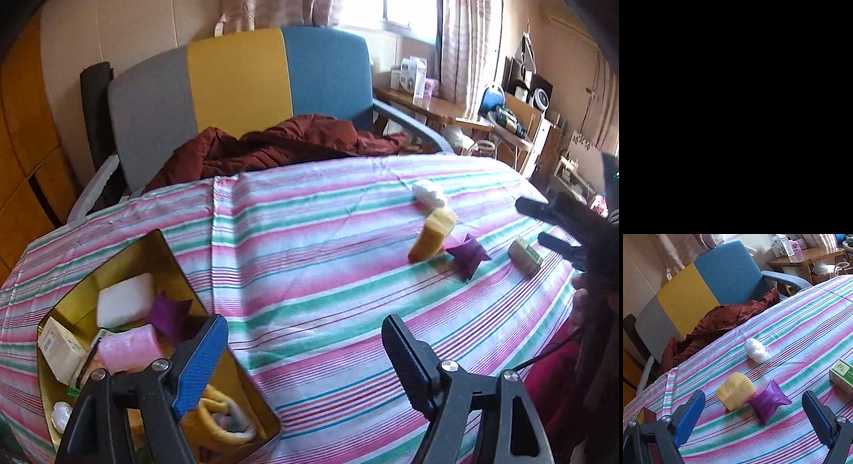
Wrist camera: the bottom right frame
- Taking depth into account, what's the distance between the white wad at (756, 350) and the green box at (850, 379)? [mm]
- Approximately 201 mm.
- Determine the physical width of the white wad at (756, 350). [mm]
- I'd put it at 43 mm.
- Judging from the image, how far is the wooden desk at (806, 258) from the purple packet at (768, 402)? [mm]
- Estimated: 911 mm.
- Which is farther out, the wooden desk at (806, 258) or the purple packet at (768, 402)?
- The wooden desk, by depth.
